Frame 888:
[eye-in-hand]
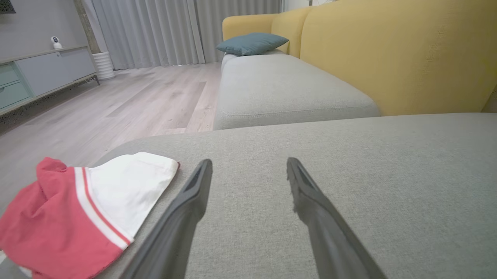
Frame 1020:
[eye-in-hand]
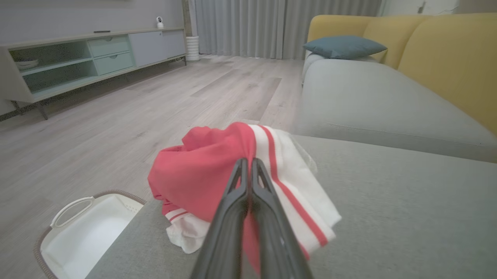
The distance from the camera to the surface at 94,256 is 48.4 centimeters.
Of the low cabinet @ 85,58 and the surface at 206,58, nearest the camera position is the low cabinet @ 85,58.
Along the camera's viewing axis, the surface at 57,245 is 47.3 centimeters out.
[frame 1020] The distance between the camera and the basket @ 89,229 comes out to 53.3 centimeters.
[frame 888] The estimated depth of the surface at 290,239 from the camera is 20.0 centimeters.
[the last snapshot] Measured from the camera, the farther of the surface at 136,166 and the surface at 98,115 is the surface at 98,115.
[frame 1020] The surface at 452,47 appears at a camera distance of 80.7 centimeters.
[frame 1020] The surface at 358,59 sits 146.7 centimeters from the camera.
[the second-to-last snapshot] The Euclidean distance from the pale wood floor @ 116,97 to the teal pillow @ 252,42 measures 155.6 centimeters.
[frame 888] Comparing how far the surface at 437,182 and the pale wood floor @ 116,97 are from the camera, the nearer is the surface at 437,182.
